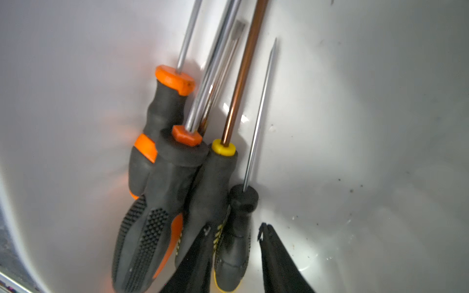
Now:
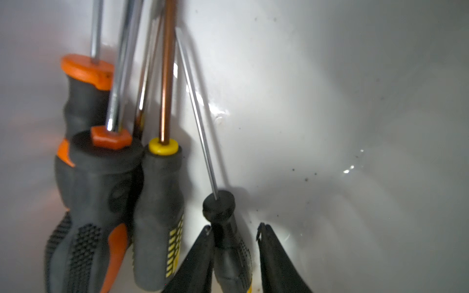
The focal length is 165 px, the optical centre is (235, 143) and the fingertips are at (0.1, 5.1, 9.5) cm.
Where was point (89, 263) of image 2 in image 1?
[155, 243]
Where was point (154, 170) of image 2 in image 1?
[215, 168]
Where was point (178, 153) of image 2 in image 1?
[235, 155]
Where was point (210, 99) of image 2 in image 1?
[269, 108]
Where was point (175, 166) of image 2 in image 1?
[233, 167]
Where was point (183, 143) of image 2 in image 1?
[239, 147]
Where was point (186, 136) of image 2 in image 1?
[242, 141]
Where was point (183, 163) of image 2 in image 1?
[236, 165]
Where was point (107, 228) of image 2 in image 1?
[172, 214]
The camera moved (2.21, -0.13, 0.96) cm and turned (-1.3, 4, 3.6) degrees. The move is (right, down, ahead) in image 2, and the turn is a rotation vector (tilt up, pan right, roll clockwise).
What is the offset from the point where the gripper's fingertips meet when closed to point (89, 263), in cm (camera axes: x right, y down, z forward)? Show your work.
In image 1: (155, 243)
Lens distortion: small
With the camera's turn undone = (155, 243) rotated by (1.3, -4, -3.6) degrees = (148, 247)
Parallax in x = 148 − 89 = 59 px
Pixels from centre = 148 − 235 = -87 px
Depth = (focal length × move right − pixels from centre × move ahead) ÷ parallax = (165 × 2.21 − (-87) × 0.96) ÷ 59 = (364.65 − (-83.52)) ÷ 59 = 448.17 ÷ 59 = 7.6 cm
Right of the camera ≈ -6.8 cm
Down from the camera ≈ 5.2 cm
From the fingertips = (right, down, depth) − fingertips = (-6.8, 5.2, 7.6) − (0.1, 5.1, 9.5) = (-6.9, 0.1, -1.9) cm
Would closing now pinch that exact spot? no
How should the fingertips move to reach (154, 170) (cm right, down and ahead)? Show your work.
In image 1: (215, 168)
Lens distortion: small
With the camera's turn undone = (215, 168) rotated by (1.3, -4, -3.6) degrees = (205, 166)
Parallax in x = 205 − 154 = 51 px
Pixels from centre = 205 − 235 = -30 px
Depth = (focal length × move right − pixels from centre × move ahead) ÷ parallax = (165 × 2.21 − (-30) × 0.96) ÷ 51 = (364.65 − (-28.8)) ÷ 51 = 393.45 ÷ 51 = 7.7 cm
Right of the camera = (x − centre x) × depth ÷ focal length = (154 − 235) × 7.7 ÷ 165 = -3.8 cm
Down from the camera = (y − centre y) × depth ÷ focal length = (170 − 143) × 7.7 ÷ 165 = 1.3 cm
From the fingertips = (right, down, depth) − fingertips = (-3.8, 1.3, 7.7) − (0.1, 5.1, 9.5) = (-3.9, -3.8, -1.8) cm
Would closing now pinch that exact spot? no
